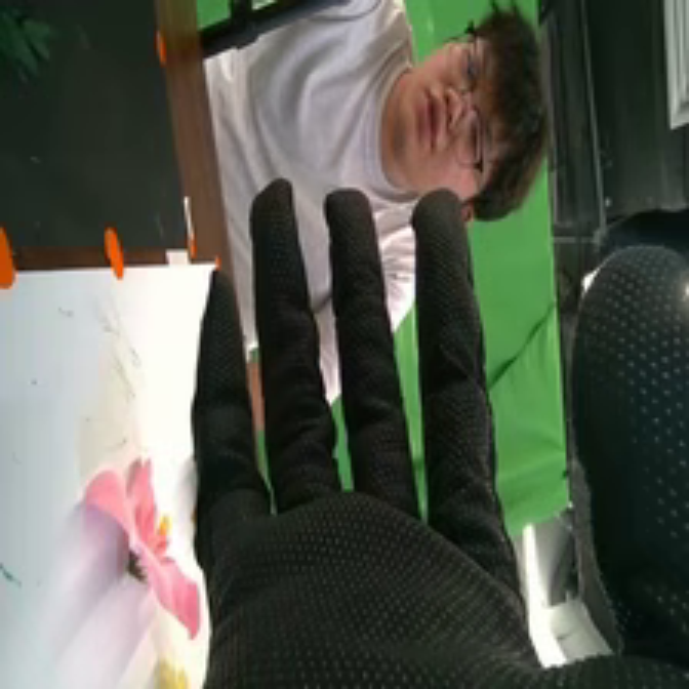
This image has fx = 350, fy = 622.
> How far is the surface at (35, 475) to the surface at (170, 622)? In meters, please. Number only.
0.120
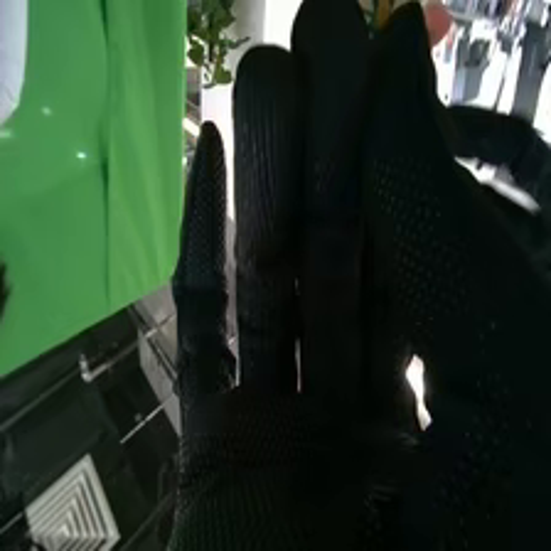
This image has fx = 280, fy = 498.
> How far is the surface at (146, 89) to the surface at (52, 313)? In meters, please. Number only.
0.640
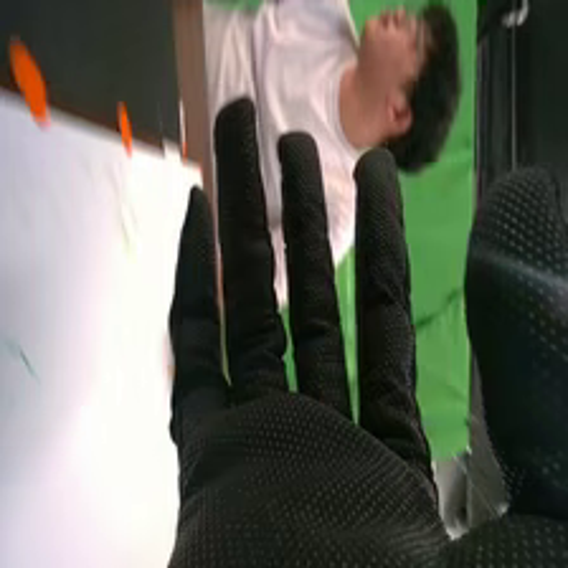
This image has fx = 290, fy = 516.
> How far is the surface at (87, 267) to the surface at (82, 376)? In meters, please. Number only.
0.038
